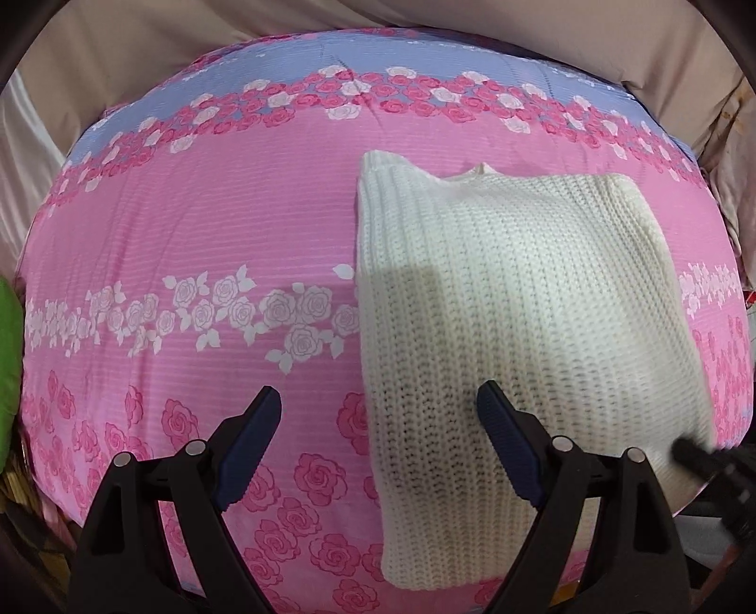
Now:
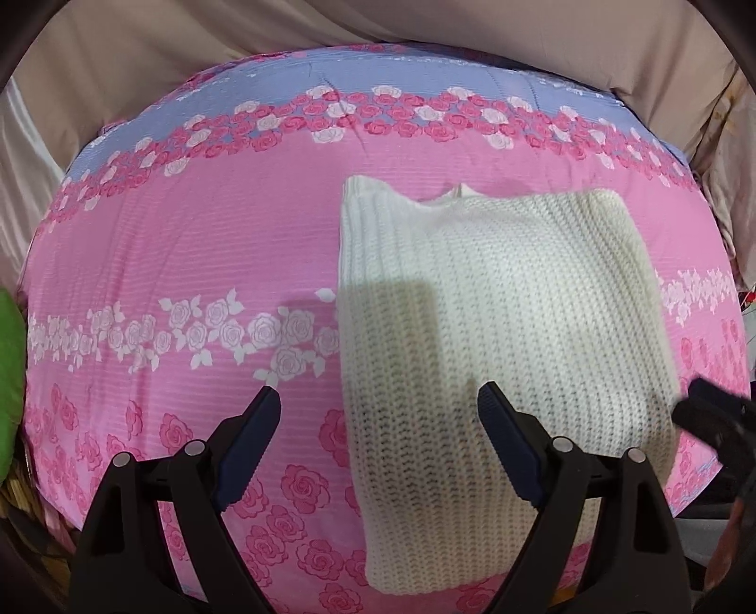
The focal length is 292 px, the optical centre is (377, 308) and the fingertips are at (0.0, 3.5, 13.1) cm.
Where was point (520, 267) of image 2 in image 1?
[545, 240]
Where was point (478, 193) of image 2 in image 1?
[497, 172]
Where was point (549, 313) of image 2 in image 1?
[575, 289]
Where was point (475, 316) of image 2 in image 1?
[501, 288]
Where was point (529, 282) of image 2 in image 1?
[554, 255]
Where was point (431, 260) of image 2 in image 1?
[455, 228]
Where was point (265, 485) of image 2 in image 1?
[276, 476]
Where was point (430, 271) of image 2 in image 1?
[455, 240]
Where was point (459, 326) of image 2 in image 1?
[485, 297]
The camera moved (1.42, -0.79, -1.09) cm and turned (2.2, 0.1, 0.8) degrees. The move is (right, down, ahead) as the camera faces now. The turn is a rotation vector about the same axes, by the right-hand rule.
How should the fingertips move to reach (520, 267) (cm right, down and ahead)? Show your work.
Match in image 1: (545, 240)
Lens distortion: too large to triangulate
Depth ≈ 15.1 cm
Right of the camera ≈ 8.2 cm
Down from the camera ≈ -2.4 cm
Offset = (right, down, depth) − fingertips = (8.2, -2.4, 15.1) − (0.0, 3.5, 13.1) = (8.2, -5.9, 2.0) cm
Would closing now pinch that exact spot? no
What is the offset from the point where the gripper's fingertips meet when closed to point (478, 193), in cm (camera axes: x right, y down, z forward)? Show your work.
Match in image 1: (497, 172)
Lens distortion: too large to triangulate
Depth ≈ 22.2 cm
Right of the camera ≈ 8.6 cm
Down from the camera ≈ -9.7 cm
Offset = (right, down, depth) − fingertips = (8.6, -9.7, 22.2) − (0.0, 3.5, 13.1) = (8.6, -13.2, 9.1) cm
Would closing now pinch that exact spot? no
